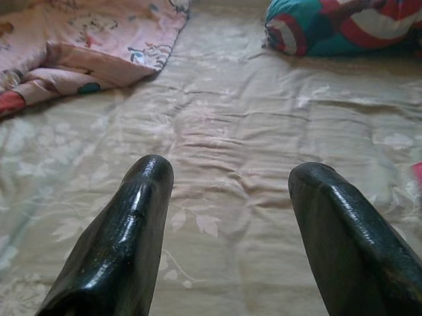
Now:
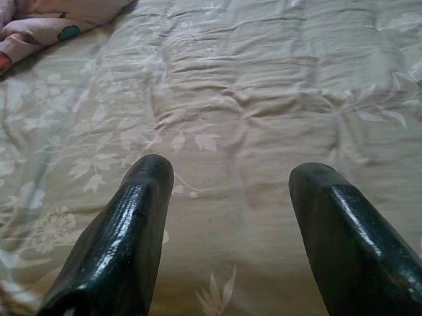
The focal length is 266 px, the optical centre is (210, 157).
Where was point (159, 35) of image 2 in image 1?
[175, 107]
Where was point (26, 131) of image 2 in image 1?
[18, 176]
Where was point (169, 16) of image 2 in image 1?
[186, 92]
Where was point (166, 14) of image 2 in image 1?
[184, 89]
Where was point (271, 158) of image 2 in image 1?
[273, 255]
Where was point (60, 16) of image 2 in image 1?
[85, 72]
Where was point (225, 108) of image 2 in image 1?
[230, 192]
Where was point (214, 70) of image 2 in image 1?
[223, 151]
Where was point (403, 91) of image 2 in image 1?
[402, 207]
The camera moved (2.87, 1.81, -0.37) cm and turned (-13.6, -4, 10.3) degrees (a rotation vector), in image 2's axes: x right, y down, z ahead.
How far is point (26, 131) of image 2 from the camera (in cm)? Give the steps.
In image 1: (18, 176)
Lens distortion: small
Corrected for the turn = (18, 176) rotated by (13.6, 4, -10.3) degrees = (46, 144)
Shift in x = 46 - 26 = 20 px
Pixels from centre = 46 - 210 = -164 px
Depth = (focal length × move right - pixels from centre × move ahead) / shift = (266 × 2.87 - (-164) × (-0.37)) / 20 = (763.42 - 60.68) / 20 = 702.74 / 20 = 35.1 cm
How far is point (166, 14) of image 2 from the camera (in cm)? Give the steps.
In image 1: (184, 89)
Lens distortion: small
Corrected for the turn = (184, 89) rotated by (13.6, 4, -10.3) degrees = (182, 22)
Shift in x = 182 - 166 = 16 px
Pixels from centre = 182 - 210 = -28 px
Depth = (focal length × move right - pixels from centre × move ahead) / shift = (266 × 2.87 - (-28) × (-0.37)) / 16 = (763.42 - 10.36) / 16 = 753.06 / 16 = 47.1 cm
